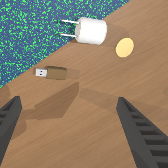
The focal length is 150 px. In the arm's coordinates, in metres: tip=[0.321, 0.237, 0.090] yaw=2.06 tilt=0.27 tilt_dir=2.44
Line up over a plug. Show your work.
Plug: at (52, 72)
Spot straight below the gripper: (58, 78)
Gap right in the picture ≈ -0.009 m
Gap up in the picture ≈ 0.013 m
Picture right, in the arm's axes = (cos(yaw), sin(yaw)) = (cos(2.06), sin(2.06)) = (-0.470, 0.883)
Picture up, in the arm's axes = (-sin(yaw), cos(yaw)) = (-0.883, -0.470)
Move = gap right · picture right + gap up · picture up = -0.009 · (-0.470, 0.883) + 0.013 · (-0.883, -0.470) = (-0.007, -0.014) m
New position = tip + move = (0.321, 0.237) + (-0.007, -0.014) = (0.314, 0.223) m
Length of the move = √((-0.007)² + (-0.014)²) = 0.016 m
Lined up before moving (within 0.02 m)? 0.016 < 0.02, so yes
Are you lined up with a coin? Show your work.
Coin: at (124, 47)
Spot straight below the gripper: (58, 78)
Gap right in the picture ≈ 0.083 m
Gap up in the picture ≈ 0.035 m
Picture right, in the arm's axes = (cos(yaw), sin(yaw)) = (cos(2.06), sin(2.06)) = (-0.470, 0.883)
Picture up, in the arm's axes = (-sin(yaw), cos(yaw)) = (-0.883, -0.470)
Move = gap right · picture right + gap up · picture up = 0.083 · (-0.470, 0.883) + 0.035 · (-0.883, -0.470) = (-0.070, 0.057) m
New position = tip + move = (0.321, 0.237) + (-0.070, 0.057) = (0.251, 0.294) m
Length of the move = √((-0.070)² + 0.057²) = 0.090 m
Lined up (within 0.02 m)? 0.090 ≥ 0.02, so no
